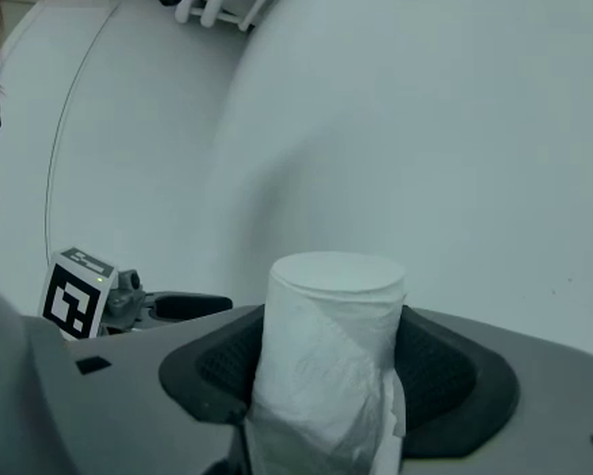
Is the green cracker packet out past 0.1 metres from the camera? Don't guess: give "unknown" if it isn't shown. unknown
Can the camera see the roll right now? Yes
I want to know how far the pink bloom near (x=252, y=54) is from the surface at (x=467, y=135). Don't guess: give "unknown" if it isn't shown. unknown
